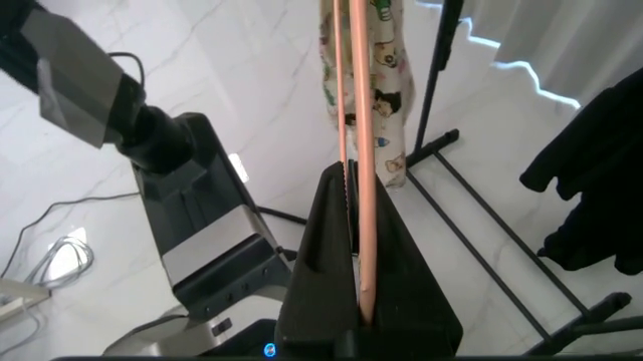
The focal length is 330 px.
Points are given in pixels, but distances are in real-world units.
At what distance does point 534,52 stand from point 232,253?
4.643 feet

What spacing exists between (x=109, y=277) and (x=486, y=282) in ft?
4.017

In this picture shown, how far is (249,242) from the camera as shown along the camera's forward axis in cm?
42.0

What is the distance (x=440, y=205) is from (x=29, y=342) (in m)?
1.417

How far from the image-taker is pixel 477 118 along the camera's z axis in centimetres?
126.4

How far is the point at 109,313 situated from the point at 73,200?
49.7 centimetres

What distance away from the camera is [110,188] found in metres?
1.238

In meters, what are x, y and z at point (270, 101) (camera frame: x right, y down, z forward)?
(-0.212, -0.342, 1.405)

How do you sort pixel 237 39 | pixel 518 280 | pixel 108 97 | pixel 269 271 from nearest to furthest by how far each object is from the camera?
pixel 108 97 → pixel 269 271 → pixel 518 280 → pixel 237 39

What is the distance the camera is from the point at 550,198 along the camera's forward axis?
3.538ft

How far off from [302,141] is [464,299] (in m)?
0.793

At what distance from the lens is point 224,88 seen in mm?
1463

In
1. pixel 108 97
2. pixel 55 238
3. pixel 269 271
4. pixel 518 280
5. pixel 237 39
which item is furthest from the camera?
pixel 237 39

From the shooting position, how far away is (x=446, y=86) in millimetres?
1353

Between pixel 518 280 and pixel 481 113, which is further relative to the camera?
pixel 481 113

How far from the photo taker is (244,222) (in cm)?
43.0

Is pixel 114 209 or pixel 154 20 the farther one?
pixel 154 20

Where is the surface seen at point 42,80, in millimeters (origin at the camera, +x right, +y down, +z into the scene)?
(-269, -97, 310)

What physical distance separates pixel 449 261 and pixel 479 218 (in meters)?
0.186

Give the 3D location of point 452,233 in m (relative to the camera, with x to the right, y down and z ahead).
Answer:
(0.440, 0.174, 1.071)

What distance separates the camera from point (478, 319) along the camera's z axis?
95.1 cm

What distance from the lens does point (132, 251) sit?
110.5cm
